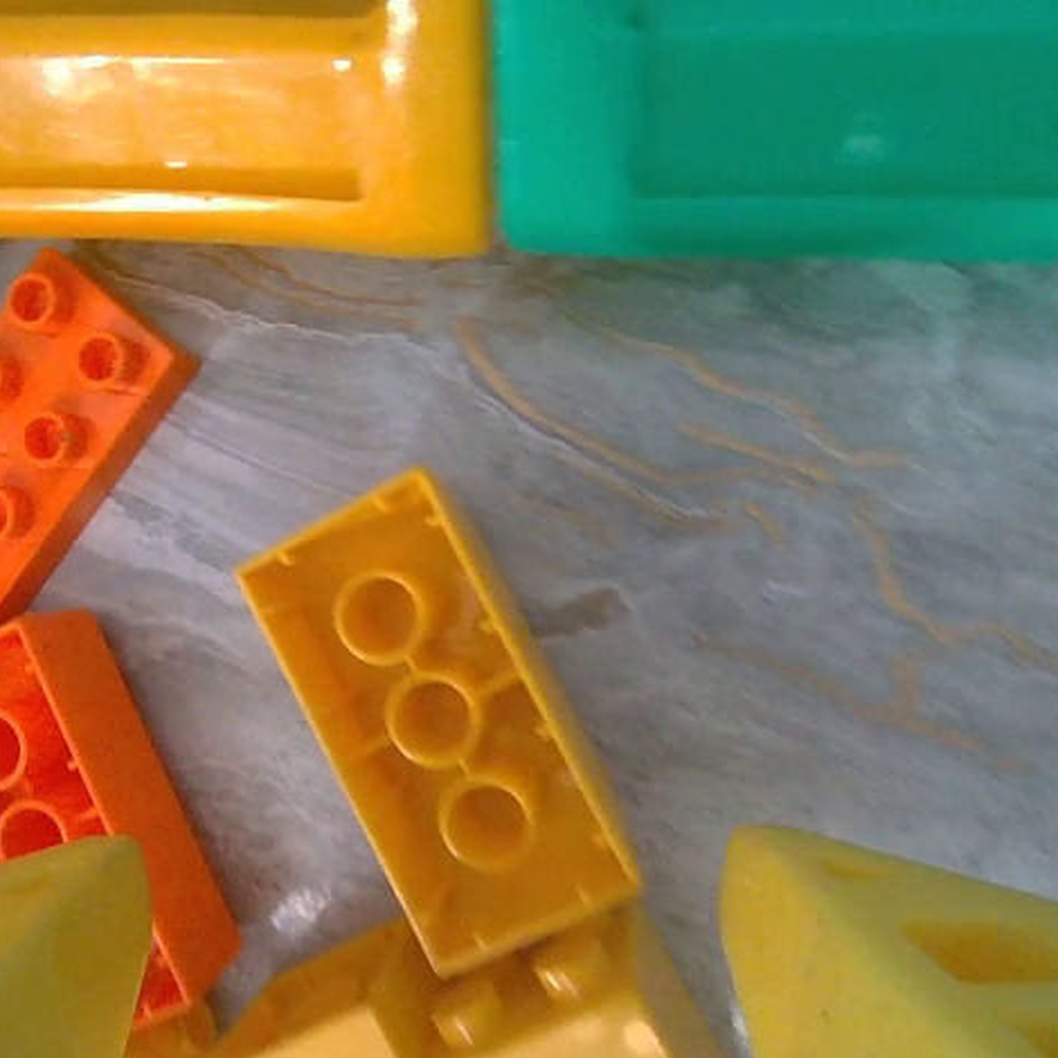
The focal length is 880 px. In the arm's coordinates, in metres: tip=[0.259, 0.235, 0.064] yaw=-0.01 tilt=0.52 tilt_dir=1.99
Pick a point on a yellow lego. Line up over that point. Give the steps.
Yellow lego: pixel (462, 759)
Spot straight below the gripper: (480, 805)
Error right in the image ≈ -0.002 m
Error up in the image ≈ 0.007 m
Image right, in the arm's axes = (cos(yaw), sin(yaw)) = (cos(-0.01), sin(-0.01)) = (1.000, -0.010)
Image up, in the arm's axes = (-sin(yaw), cos(yaw)) = (0.010, 1.000)
Move = error right × image right + error up × image up = -0.002 × (1.000, -0.010) + 0.007 × (0.010, 1.000) = (-0.002, 0.007) m
Target = tip + move = (0.259, 0.235) + (-0.002, 0.007) = (0.257, 0.242) m
Distance to move = √((-0.002)² + 0.007²) = 0.007 m
Lined up to begin with (within 0.02 m)? 0.007 < 0.02, so yes
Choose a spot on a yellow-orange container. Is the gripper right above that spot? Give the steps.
Yellow-orange container: pixel (232, 122)
Spot straight below the gripper: (480, 805)
Error right in the image ≈ -0.024 m
Error up in the image ≈ 0.088 m
Image right, in the arm's axes = (cos(yaw), sin(yaw)) = (cos(-0.01), sin(-0.01)) = (1.000, -0.010)
Image up, in the arm's axes = (-sin(yaw), cos(yaw)) = (0.010, 1.000)
Move = error right × image right + error up × image up = -0.024 × (1.000, -0.010) + 0.088 × (0.010, 1.000) = (-0.023, 0.088) m
Target = tip + move = (0.259, 0.235) + (-0.023, 0.088) = (0.236, 0.323) m
Distance to move = √((-0.023)² + 0.088²) = 0.091 m
Lined up (within 0.02 m)? 0.091 ≥ 0.02, so no
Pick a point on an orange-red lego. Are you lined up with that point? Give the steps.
Orange-red lego: pixel (19, 741)
Spot straight below the gripper: (480, 805)
Error right in the image ≈ -0.075 m
Error up in the image ≈ 0.006 m
Image right, in the arm's axes = (cos(yaw), sin(yaw)) = (cos(-0.01), sin(-0.01)) = (1.000, -0.010)
Image up, in the arm's axes = (-sin(yaw), cos(yaw)) = (0.010, 1.000)
Move = error right × image right + error up × image up = -0.075 × (1.000, -0.010) + 0.006 × (0.010, 1.000) = (-0.075, 0.007) m
Target = tip + move = (0.259, 0.235) + (-0.075, 0.007) = (0.184, 0.242) m
Distance to move = √((-0.075)² + 0.007²) = 0.075 m
Lined up (within 0.02 m)? 0.075 ≥ 0.02, so no
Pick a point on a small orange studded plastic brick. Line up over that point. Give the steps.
Small orange studded plastic brick: pixel (68, 383)
Spot straight below the gripper: (480, 805)
Error right in the image ≈ -0.070 m
Error up in the image ≈ 0.064 m
Image right, in the arm's axes = (cos(yaw), sin(yaw)) = (cos(-0.01), sin(-0.01)) = (1.000, -0.010)
Image up, in the arm's axes = (-sin(yaw), cos(yaw)) = (0.010, 1.000)
Move = error right × image right + error up × image up = -0.070 × (1.000, -0.010) + 0.064 × (0.010, 1.000) = (-0.069, 0.065) m
Target = tip + move = (0.259, 0.235) + (-0.069, 0.065) = (0.190, 0.300) m
Distance to move = √((-0.069)² + 0.065²) = 0.095 m
Lined up to begin with (within 0.02 m)? 0.095 ≥ 0.02, so no
